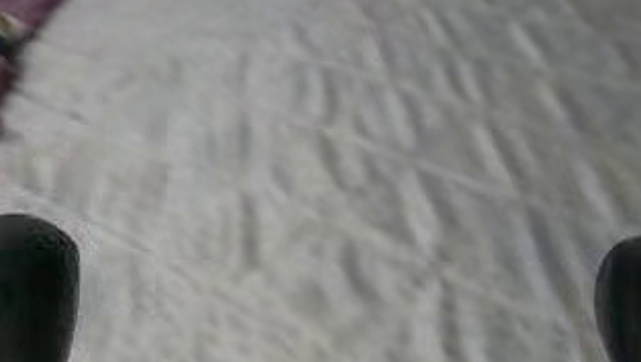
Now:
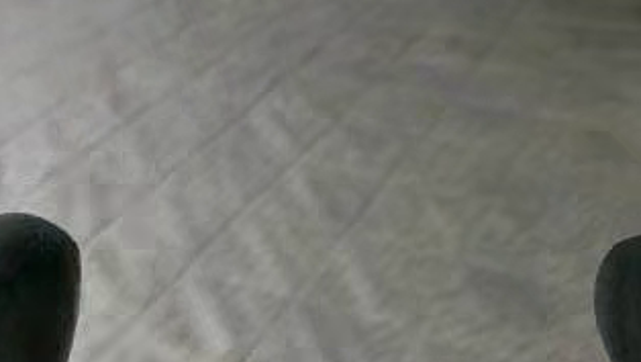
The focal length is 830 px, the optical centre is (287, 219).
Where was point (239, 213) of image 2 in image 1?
[476, 116]
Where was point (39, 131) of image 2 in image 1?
[287, 32]
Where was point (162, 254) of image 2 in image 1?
[386, 149]
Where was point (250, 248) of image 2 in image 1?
[481, 150]
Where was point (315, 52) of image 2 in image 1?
out of view
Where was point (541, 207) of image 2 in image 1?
out of view
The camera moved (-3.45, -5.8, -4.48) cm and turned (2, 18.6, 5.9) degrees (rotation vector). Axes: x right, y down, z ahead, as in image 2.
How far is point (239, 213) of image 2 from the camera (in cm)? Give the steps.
Same point in image 1: (476, 116)
Lens distortion: small
Without the rotation = (476, 116) rotated by (-2, -18.6, -5.9) degrees = (194, 142)
Parallax in y = 142 − 213 = -71 px
Pixels from centre = 142 − 219 = -77 px
Depth = (focal length × move down − pixels from centre × move ahead) ÷ parallax = (830 × (-5.8) − (-77) × (-4.48)) ÷ (-71) = (-4814 − 344.96) ÷ (-71) = -5158.96 ÷ (-71) = 72.7 cm
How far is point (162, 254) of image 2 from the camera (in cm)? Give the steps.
Same point in image 1: (386, 149)
Lens distortion: small
Without the rotation = (386, 149) rotated by (-2, -18.6, -5.9) degrees = (108, 182)
Parallax in y = 182 − 254 = -72 px
Pixels from centre = 182 − 219 = -37 px
Depth = (focal length × move down − pixels from centre × move ahead) ÷ parallax = (830 × (-5.8) − (-37) × (-4.48)) ÷ (-72) = (-4814 − 165.76) ÷ (-72) = -4979.76 ÷ (-72) = 69.2 cm
